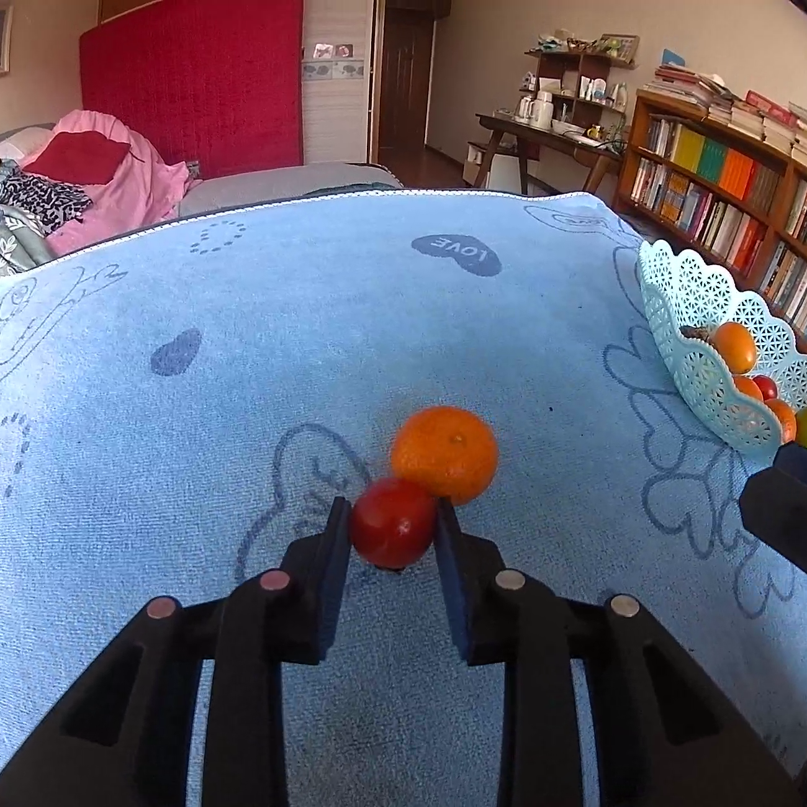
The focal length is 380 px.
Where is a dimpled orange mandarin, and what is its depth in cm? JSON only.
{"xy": [446, 454], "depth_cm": 12.8}
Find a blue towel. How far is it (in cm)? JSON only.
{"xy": [272, 348], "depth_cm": 19.3}
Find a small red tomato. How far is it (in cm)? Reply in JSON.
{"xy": [393, 523], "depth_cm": 10.8}
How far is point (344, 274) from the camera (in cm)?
24.5
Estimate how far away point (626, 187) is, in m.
1.27
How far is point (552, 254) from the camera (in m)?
0.29
